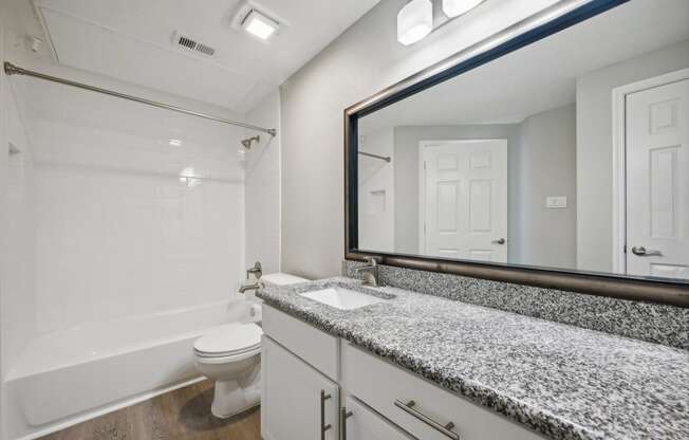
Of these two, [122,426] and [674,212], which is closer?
[674,212]

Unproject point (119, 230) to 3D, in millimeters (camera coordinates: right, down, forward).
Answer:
(-1862, 83, 2289)

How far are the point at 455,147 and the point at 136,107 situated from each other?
8.59ft

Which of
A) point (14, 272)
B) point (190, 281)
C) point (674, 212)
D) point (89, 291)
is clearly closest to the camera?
point (674, 212)

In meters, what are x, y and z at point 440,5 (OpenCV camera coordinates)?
(0.41, -0.91, 1.17)

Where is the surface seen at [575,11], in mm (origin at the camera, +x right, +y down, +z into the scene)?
(691, -625, 827)

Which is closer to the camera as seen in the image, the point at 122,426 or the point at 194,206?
the point at 122,426

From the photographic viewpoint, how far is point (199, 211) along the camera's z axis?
2.71 m

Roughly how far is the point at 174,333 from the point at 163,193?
125 cm

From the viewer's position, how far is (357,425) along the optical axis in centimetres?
80

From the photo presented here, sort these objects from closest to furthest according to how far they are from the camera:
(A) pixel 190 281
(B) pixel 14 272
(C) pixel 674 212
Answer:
(C) pixel 674 212, (B) pixel 14 272, (A) pixel 190 281

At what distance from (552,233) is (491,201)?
24 centimetres

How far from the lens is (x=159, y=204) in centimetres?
248

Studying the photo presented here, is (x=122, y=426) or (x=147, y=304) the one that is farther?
(x=147, y=304)

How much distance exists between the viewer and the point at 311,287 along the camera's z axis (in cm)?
141

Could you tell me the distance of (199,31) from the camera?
5.54ft

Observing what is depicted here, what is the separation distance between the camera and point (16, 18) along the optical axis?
5.23 ft

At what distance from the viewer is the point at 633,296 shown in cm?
73

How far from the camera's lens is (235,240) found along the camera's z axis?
9.61ft

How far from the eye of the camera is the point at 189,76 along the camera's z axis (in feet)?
7.26

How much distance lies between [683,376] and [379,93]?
4.62 feet

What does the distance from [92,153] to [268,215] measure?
143cm

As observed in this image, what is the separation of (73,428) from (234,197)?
2.00m
